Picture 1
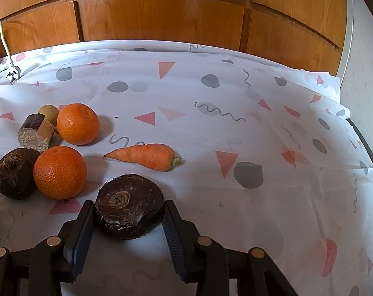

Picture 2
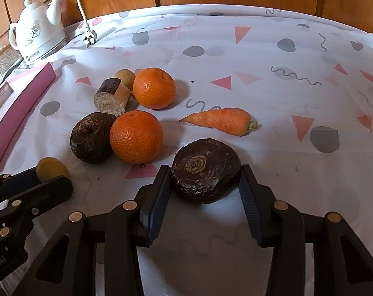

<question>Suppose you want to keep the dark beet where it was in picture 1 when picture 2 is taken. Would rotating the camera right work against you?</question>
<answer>No</answer>
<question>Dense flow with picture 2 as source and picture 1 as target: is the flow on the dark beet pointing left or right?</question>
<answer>Left</answer>
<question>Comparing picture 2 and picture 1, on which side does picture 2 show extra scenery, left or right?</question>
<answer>Left</answer>
